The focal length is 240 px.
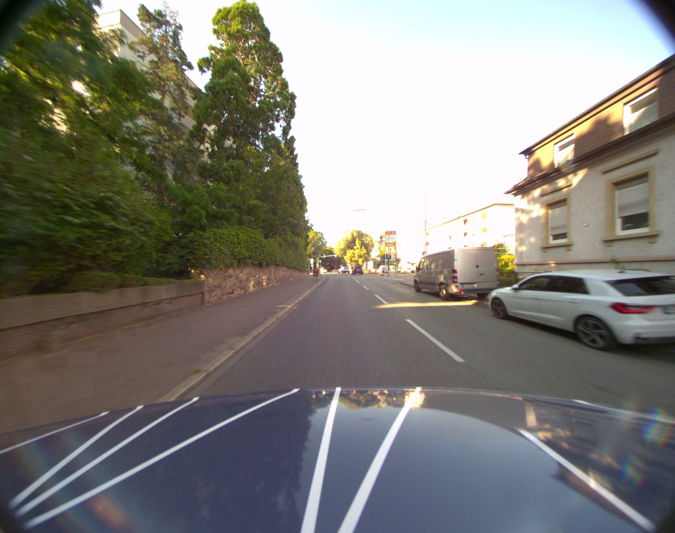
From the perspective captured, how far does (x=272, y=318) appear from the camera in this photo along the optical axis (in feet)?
25.0

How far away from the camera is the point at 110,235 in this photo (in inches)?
179

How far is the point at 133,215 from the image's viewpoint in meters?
5.17

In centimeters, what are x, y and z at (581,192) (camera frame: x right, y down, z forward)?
(1015, -320, 990)

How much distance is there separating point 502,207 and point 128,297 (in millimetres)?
50538

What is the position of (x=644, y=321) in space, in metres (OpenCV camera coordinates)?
(5.00, 0.86, 3.88)

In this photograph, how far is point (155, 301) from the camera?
6.28m

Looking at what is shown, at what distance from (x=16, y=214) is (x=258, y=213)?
519 inches

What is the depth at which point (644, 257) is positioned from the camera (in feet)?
25.8

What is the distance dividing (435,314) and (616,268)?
618 centimetres

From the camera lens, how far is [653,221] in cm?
763

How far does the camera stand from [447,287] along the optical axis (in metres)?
10.3

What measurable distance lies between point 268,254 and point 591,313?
1390cm

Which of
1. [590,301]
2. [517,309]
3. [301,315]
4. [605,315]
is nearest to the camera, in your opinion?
[605,315]

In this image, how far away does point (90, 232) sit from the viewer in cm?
429

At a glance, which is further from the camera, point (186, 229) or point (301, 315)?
point (186, 229)

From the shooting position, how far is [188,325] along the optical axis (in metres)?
6.37

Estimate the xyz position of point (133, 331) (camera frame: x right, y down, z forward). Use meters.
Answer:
(-4.90, 1.50, 5.66)

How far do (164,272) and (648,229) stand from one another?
17306 mm

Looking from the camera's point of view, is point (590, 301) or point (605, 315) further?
point (590, 301)

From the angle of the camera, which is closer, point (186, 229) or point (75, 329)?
point (75, 329)

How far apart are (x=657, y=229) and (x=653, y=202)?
899 millimetres

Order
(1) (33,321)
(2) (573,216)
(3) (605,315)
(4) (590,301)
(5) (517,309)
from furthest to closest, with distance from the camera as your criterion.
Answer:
1. (2) (573,216)
2. (5) (517,309)
3. (4) (590,301)
4. (3) (605,315)
5. (1) (33,321)
